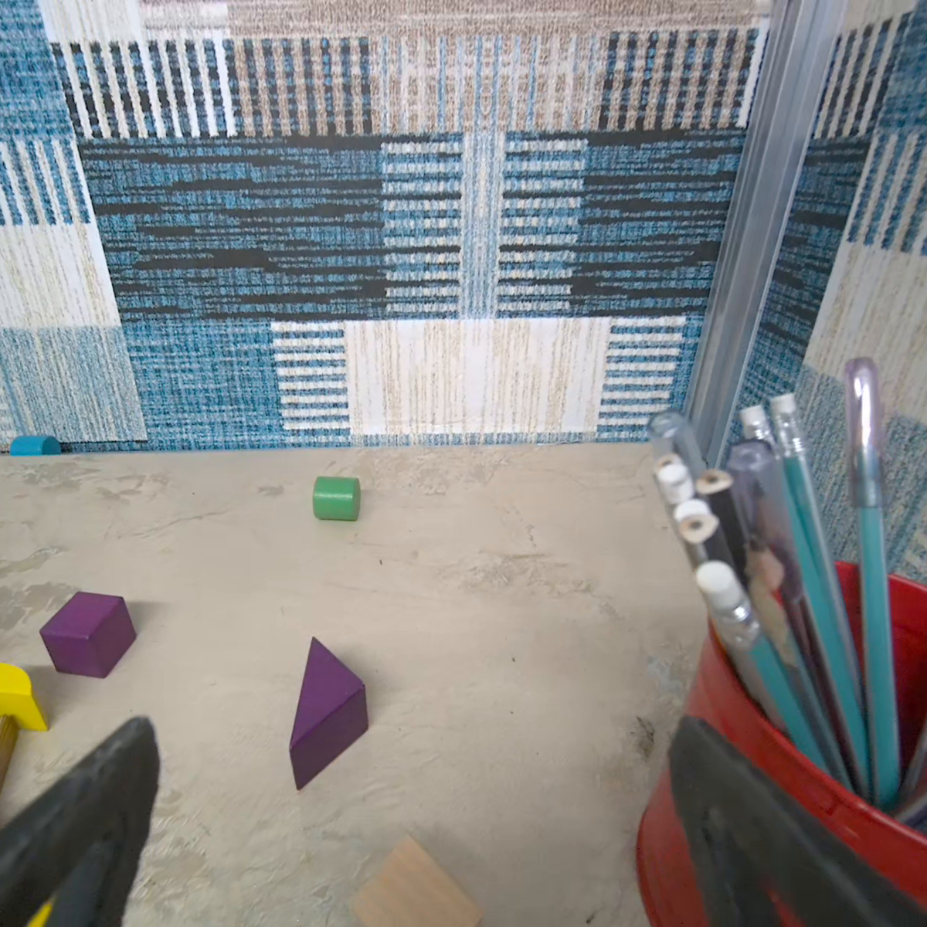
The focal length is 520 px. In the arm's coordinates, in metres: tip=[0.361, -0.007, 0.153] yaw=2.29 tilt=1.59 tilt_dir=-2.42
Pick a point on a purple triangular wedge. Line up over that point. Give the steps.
Purple triangular wedge: at (324, 715)
Where the gripper would land: below the image
Offset right in the image: about -0.044 m
Offset up in the image: about 0.096 m
Image right, in the arm's axes = (cos(yaw), sin(yaw)) = (cos(2.29), sin(2.29)) = (-0.659, 0.752)
Image up, in the arm's axes = (-sin(yaw), cos(yaw)) = (-0.752, -0.659)
Move = offset right * image right + offset up * image up = -0.044 * (-0.659, 0.752) + 0.096 * (-0.752, -0.659) = (-0.043, -0.096) m
Goal = tip + move = (0.361, -0.007) + (-0.043, -0.096) = (0.318, -0.103) m
Length of the move = sqrt((-0.043)^2 + (-0.096)^2) = 0.105 m
Lined up already (within 0.02 m)? 0.105 >= 0.02, so no
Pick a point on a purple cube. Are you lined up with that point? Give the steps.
Purple cube: at (89, 633)
Where the gripper would land: below the image
Offset right in the image: about -0.174 m
Offset up in the image: about 0.142 m
Image right, in the arm's axes = (cos(yaw), sin(yaw)) = (cos(2.29), sin(2.29)) = (-0.659, 0.752)
Image up, in the arm's axes = (-sin(yaw), cos(yaw)) = (-0.752, -0.659)
Move = offset right * image right + offset up * image up = -0.174 * (-0.659, 0.752) + 0.142 * (-0.752, -0.659) = (0.008, -0.224) m
Goal = tip + move = (0.361, -0.007) + (0.008, -0.224) = (0.369, -0.231) m
Length of the move = sqrt(0.008^2 + (-0.224)^2) = 0.224 m
Lined up (within 0.02 m)? 0.224 >= 0.02, so no
